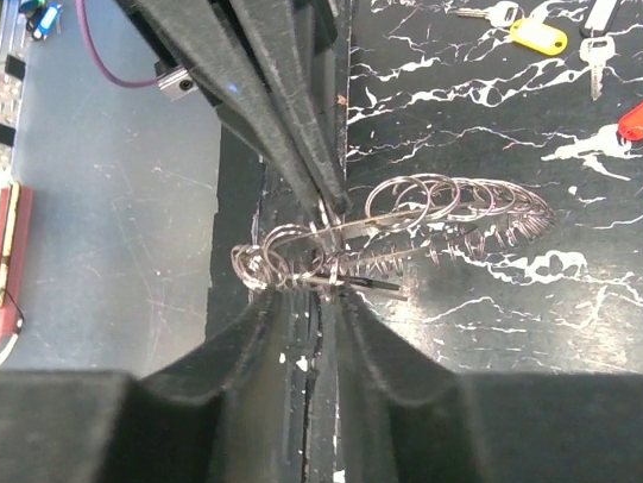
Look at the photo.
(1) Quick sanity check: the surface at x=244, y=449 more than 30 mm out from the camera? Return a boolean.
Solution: true
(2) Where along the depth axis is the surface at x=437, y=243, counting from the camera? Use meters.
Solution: roughly 0.412 m
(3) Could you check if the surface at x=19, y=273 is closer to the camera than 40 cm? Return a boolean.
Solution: false
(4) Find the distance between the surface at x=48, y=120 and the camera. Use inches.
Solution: roughly 26.0 in
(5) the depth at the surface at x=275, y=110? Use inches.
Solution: roughly 5.6 in
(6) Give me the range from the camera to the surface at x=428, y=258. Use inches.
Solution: roughly 16.3 in
